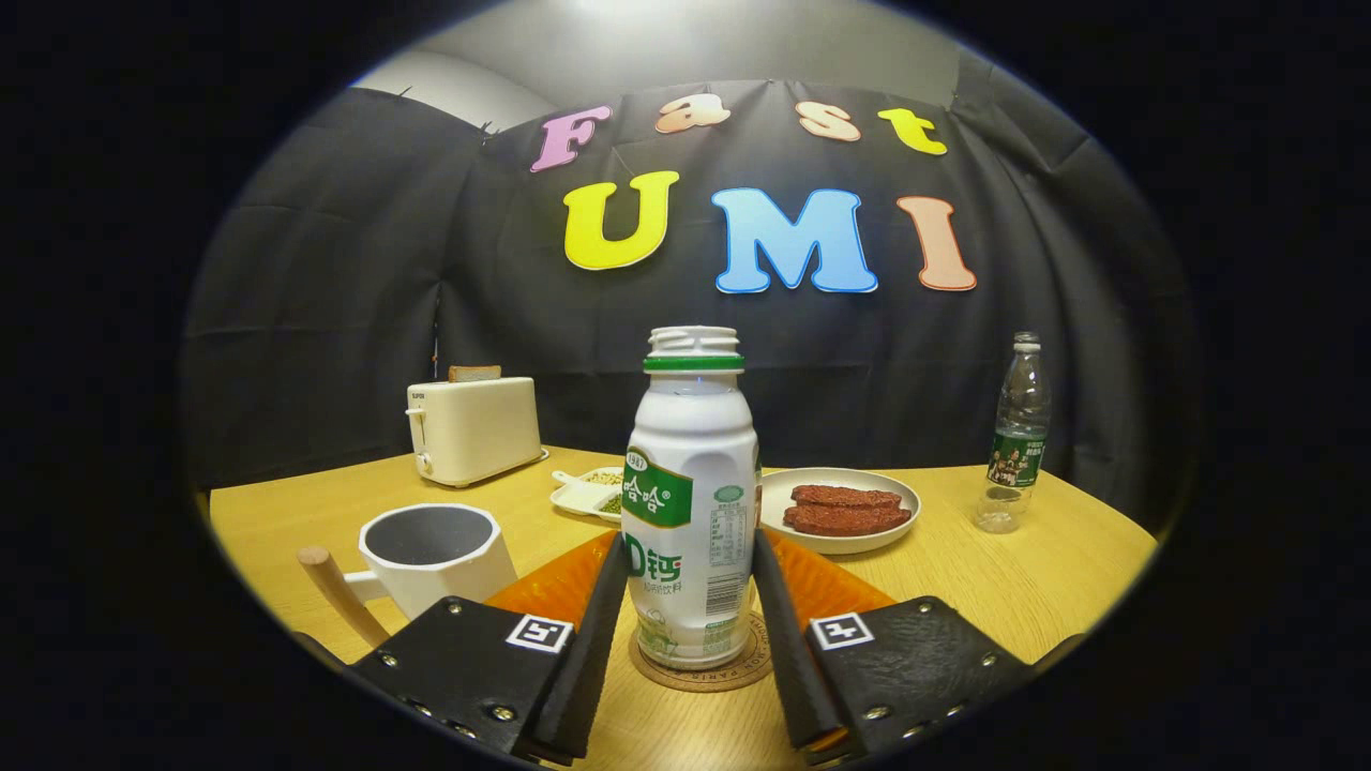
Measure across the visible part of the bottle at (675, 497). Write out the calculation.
Physical span: about 4.7 cm
Endpoints: (621, 497), (755, 497)
Span in the image = 755 - 621 = 134 px
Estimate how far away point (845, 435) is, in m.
0.710
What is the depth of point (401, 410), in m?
0.833
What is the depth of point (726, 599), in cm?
11.6
